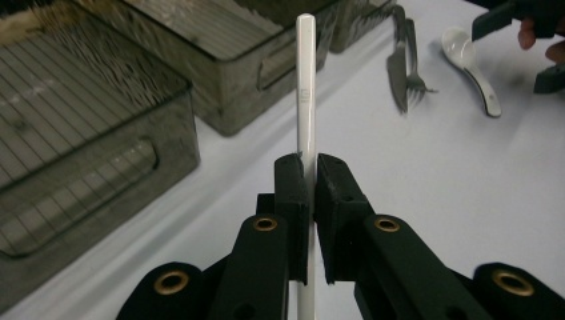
**Determine whether the stick at 304,94 is located at a distance greater than 3 inches from the camera. Return a boolean.**
True

**From the camera's point of view, which is nearer: pixel 59,227 or pixel 325,38?**
Pixel 59,227.

**Work out how far pixel 80,188 is from the camera's viewpoint. [inches]**
About 7.9 inches.

**Order pixel 89,118 and pixel 532,42 by distance to the camera: which is closest?**
Pixel 89,118.

